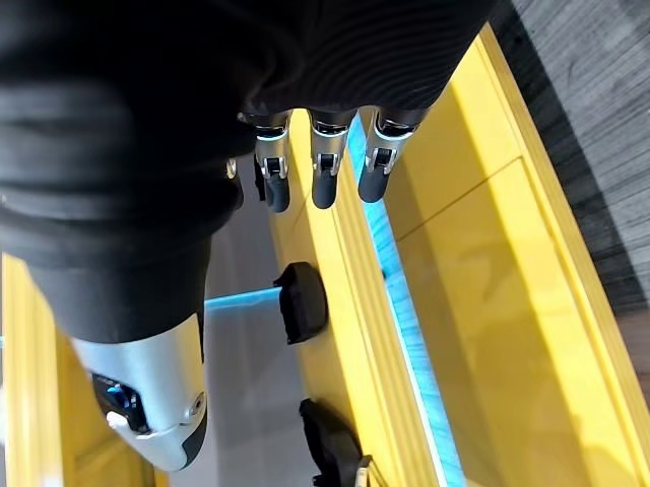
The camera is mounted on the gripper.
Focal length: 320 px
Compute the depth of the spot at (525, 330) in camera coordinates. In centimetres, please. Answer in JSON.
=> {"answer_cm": 52.7}
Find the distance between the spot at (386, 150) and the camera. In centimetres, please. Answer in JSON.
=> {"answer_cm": 14.0}
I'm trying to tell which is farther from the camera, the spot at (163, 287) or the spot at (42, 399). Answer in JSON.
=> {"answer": "spot at (42, 399)"}
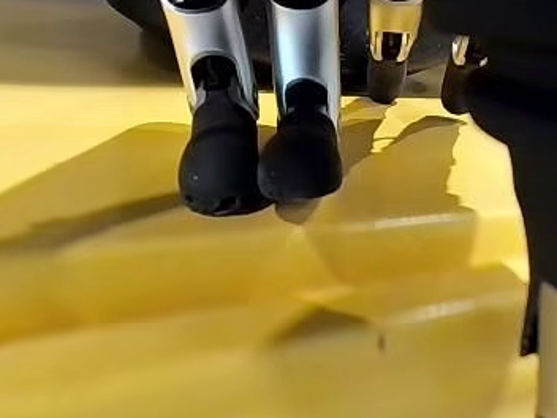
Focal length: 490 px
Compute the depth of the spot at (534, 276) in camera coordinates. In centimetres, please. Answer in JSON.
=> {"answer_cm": 7.0}
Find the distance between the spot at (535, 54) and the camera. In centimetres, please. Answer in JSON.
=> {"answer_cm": 5.6}
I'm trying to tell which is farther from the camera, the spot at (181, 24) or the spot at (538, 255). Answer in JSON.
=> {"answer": "spot at (181, 24)"}
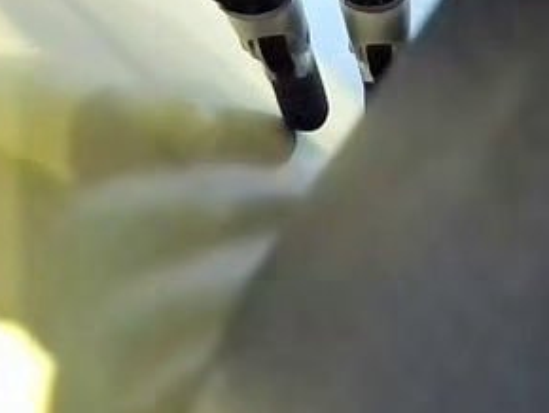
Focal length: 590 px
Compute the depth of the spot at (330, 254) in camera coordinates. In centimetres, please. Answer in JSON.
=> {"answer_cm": 8.5}
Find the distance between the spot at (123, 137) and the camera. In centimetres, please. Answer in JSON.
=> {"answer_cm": 13.4}
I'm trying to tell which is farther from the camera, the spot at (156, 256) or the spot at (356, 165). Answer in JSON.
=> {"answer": "spot at (156, 256)"}
